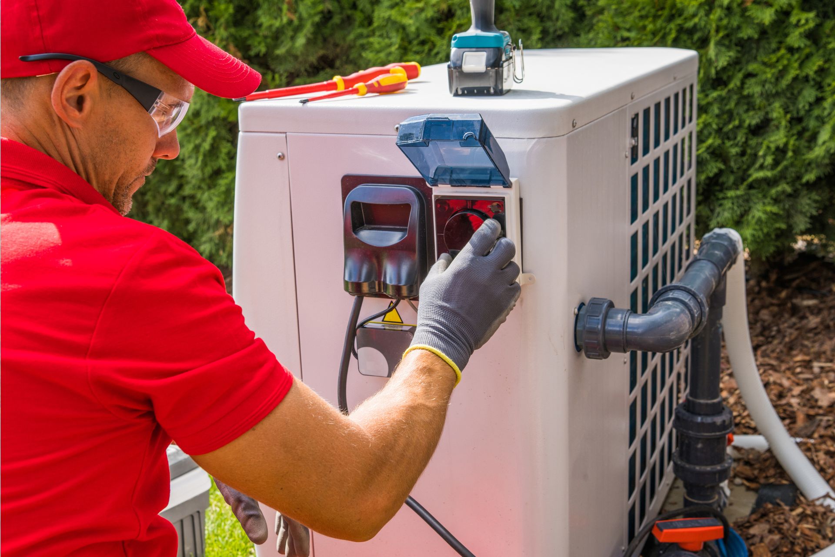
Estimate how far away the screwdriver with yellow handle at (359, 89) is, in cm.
289.7
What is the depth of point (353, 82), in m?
2.961
